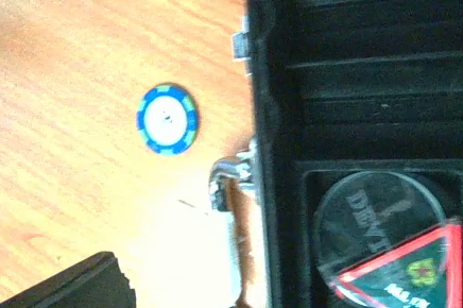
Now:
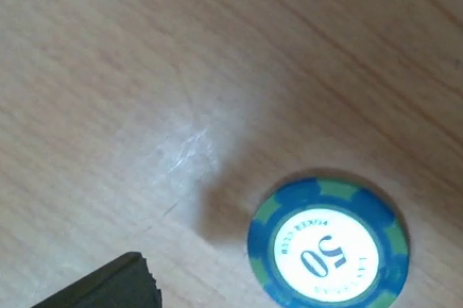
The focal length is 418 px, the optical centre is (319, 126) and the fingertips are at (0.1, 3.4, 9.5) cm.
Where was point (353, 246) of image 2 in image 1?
[173, 112]
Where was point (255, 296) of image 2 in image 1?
[144, 151]
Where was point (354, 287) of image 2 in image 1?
[178, 132]
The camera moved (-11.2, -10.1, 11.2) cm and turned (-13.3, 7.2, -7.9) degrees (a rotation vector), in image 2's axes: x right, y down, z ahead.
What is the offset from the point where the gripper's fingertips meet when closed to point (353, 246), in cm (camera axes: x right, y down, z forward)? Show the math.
Match in image 1: (173, 112)
Lens distortion: small
Without the rotation = (173, 112) rotated by (13.3, -7.2, 7.9) degrees = (114, -17)
Shift in y = -17 − 246 = -263 px
Pixels from centre = -17 − 126 = -143 px
Depth = (focal length × move down − pixels from centre × move ahead) / shift = (418 × (-10.1) − (-143) × 11.2) / (-263) = (-4221.8 − (-1601.6)) / (-263) = -2620.2 / (-263) = 10.0 cm
Right of the camera = (x − centre x) × depth / focal length = (353 − 319) × 10.0 / 418 = 0.8 cm
Down from the camera = (y − centre y) × depth / focal length = (246 − 126) × 10.0 / 418 = 2.9 cm
From the fingertips = (right, down, depth) − fingertips = (0.8, 2.9, 10.0) − (0.1, 3.4, 9.5) = (0.7, -0.5, 0.5) cm
Between the fingers? maybe
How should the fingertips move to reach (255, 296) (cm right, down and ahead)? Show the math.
Match in image 1: (144, 151)
Lens distortion: small
Without the rotation = (144, 151) rotated by (13.3, -7.2, 7.9) degrees = (79, 21)
Shift in y = 21 − 296 = -275 px
Pixels from centre = 21 − 126 = -105 px
Depth = (focal length × move down − pixels from centre × move ahead) / shift = (418 × (-10.1) − (-105) × 11.2) / (-275) = (-4221.8 − (-1176)) / (-275) = -3045.8 / (-275) = 11.1 cm
Right of the camera = (x − centre x) × depth / focal length = (255 − 319) × 11.1 / 418 = -1.7 cm
Down from the camera = (y − centre y) × depth / focal length = (296 − 126) × 11.1 / 418 = 4.5 cm
From the fingertips = (right, down, depth) − fingertips = (-1.7, 4.5, 11.1) − (0.1, 3.4, 9.5) = (-1.8, 1.1, 1.6) cm
Between the fingers? maybe
